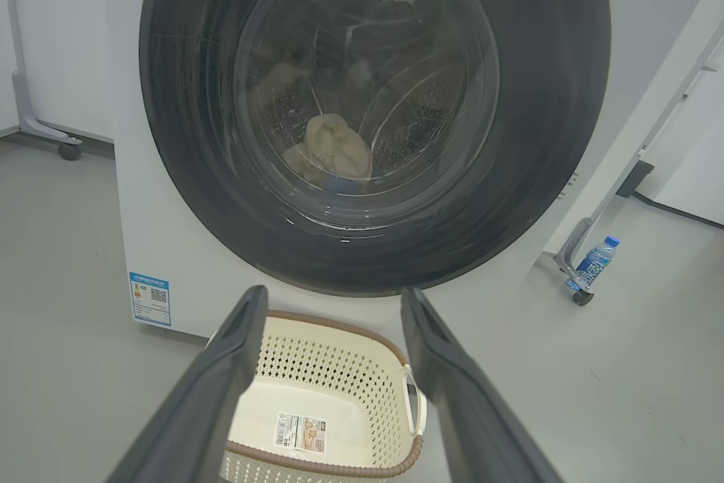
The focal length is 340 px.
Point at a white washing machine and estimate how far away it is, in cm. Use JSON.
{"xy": [353, 135], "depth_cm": 49.9}
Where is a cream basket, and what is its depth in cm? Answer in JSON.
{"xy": [335, 373], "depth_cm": 59.2}
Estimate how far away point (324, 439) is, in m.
0.532
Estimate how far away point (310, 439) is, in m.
0.526
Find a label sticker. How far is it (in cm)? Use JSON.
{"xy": [149, 288], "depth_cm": 55.9}
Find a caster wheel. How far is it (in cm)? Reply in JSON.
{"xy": [69, 151], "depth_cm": 106.2}
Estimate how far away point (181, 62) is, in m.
0.355
